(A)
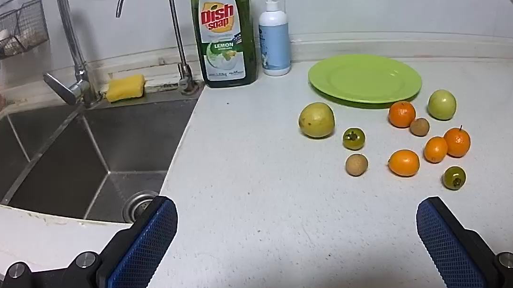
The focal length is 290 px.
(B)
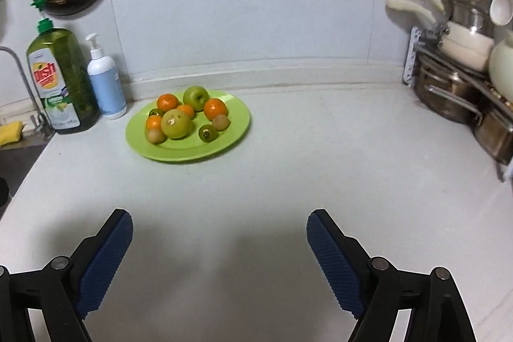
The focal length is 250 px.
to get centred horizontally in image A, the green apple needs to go left.
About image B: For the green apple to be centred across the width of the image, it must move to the right.
